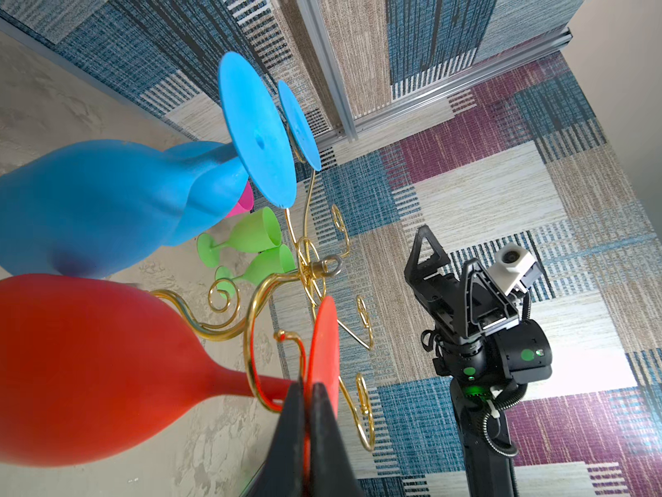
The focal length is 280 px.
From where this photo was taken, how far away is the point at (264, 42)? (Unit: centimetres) About 51.5 centimeters.
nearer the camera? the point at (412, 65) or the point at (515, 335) It's the point at (515, 335).
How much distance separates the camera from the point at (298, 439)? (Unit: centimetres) It's roughly 6.8 centimeters from the lens.
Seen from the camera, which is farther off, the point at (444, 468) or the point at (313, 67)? That's the point at (444, 468).
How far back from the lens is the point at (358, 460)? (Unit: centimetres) I'd say 80.1 centimeters.
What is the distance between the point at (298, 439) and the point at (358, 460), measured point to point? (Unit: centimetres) Estimated: 89.6 centimeters.
